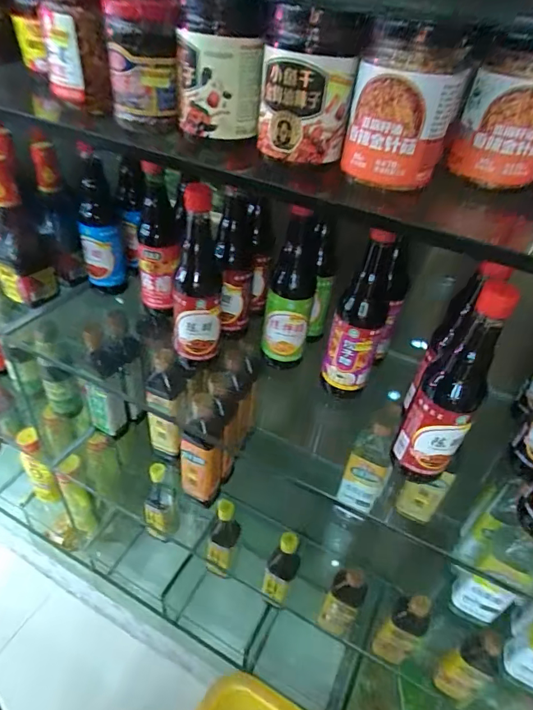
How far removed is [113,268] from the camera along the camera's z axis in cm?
68.4

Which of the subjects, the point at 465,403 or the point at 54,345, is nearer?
the point at 465,403

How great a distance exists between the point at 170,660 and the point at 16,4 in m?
1.40

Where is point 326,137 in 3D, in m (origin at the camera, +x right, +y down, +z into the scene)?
(0.043, -0.157, 0.322)

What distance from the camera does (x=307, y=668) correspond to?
40.38 inches

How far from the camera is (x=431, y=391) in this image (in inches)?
17.87

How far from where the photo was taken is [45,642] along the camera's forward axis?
1280mm

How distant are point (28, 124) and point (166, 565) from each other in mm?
1045

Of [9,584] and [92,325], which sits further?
[9,584]

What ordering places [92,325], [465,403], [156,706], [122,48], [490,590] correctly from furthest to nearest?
[156,706], [92,325], [490,590], [465,403], [122,48]

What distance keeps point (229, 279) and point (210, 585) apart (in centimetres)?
86.7

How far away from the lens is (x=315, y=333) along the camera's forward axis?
675 mm

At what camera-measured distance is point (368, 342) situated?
1.793ft

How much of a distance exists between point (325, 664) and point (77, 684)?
0.72 meters

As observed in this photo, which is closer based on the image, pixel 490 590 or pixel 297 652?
pixel 490 590

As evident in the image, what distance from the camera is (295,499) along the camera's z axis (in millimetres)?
1084

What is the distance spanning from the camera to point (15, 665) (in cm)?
125.2

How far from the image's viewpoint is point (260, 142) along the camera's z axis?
1.093 feet

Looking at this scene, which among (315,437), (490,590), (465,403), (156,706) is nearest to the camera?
(465,403)

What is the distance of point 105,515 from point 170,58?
96.7 centimetres

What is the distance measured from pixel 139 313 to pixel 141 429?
1.771 ft

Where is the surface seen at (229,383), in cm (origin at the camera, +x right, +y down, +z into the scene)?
(-6.1, 4.8, 74.0)

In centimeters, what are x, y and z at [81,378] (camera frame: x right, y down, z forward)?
(-33.2, 4.3, 80.3)
